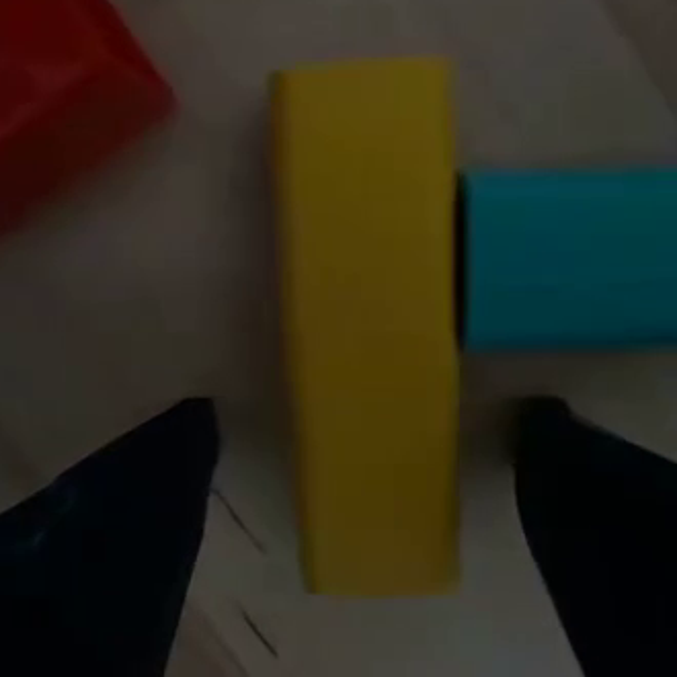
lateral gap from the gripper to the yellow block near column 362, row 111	left 4mm
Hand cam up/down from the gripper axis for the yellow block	up
